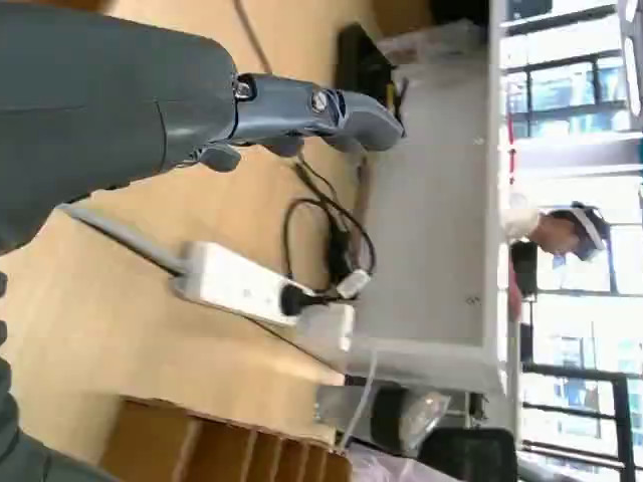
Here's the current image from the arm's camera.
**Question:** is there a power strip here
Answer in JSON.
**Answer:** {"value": true}

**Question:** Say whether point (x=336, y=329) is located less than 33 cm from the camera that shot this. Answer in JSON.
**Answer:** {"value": false}

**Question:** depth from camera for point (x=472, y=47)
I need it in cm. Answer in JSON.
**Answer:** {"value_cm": 75.3}

